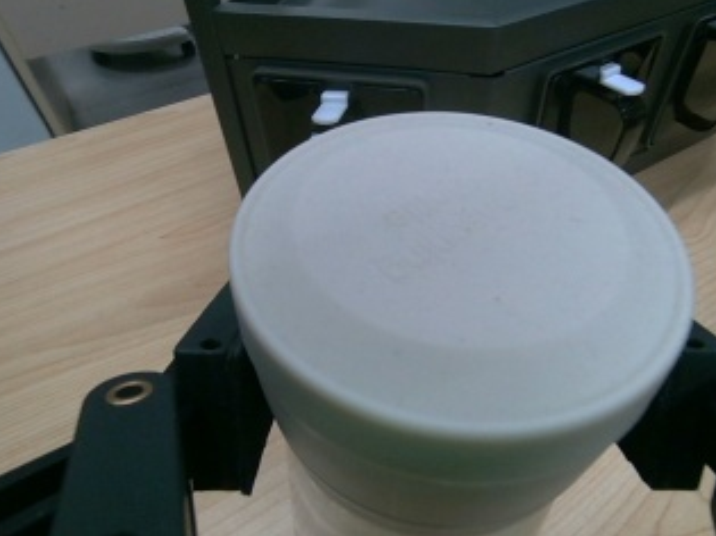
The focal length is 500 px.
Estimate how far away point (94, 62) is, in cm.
191.3
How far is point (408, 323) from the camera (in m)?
0.056
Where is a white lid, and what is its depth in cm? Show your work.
Location: (464, 287)
Opposite edges: (232, 267), (691, 283)
Apparent size = sqrt((691 - 232)^2 + (283 - 267)^2) = 459 px
Actual size: about 5.8 cm
Distance from the camera = focal length * actual size / apparent size = 500 * 5.8 / 459 = 6.3 cm
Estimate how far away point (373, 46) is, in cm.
21.7
